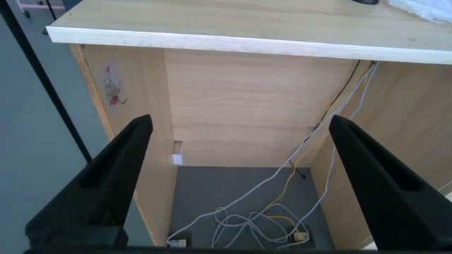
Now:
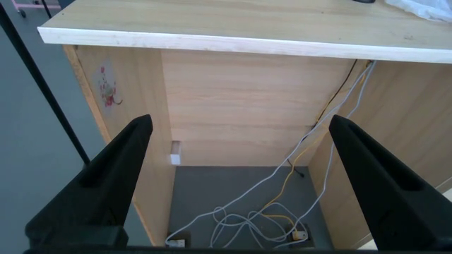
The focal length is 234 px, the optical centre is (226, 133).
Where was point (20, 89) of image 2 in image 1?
[25, 89]
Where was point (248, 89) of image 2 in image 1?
[250, 90]
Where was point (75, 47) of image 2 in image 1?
[82, 46]
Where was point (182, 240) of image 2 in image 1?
[183, 240]
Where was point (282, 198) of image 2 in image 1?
[284, 199]
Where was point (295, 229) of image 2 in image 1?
[296, 230]
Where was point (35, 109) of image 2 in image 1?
[39, 108]
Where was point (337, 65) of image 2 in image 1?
[341, 66]
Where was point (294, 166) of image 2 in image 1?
[295, 168]
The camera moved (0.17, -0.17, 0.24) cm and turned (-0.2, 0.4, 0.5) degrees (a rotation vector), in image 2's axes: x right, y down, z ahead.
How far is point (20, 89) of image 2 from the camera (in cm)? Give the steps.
In image 1: (25, 89)
Lens distortion: small
Corrected for the turn = (25, 89) rotated by (0.2, -0.4, -0.5) degrees = (22, 90)
Parallax in x = 22 − 20 = 2 px, too small to triangulate
Depth by eye ≈ 156.7 cm
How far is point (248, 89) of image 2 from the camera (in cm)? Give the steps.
In image 1: (250, 90)
Lens distortion: small
Corrected for the turn = (250, 90) rotated by (0.2, -0.4, -0.5) degrees = (248, 89)
Parallax in x = 248 − 248 = 0 px, too small to triangulate
Depth by eye ≈ 96.6 cm
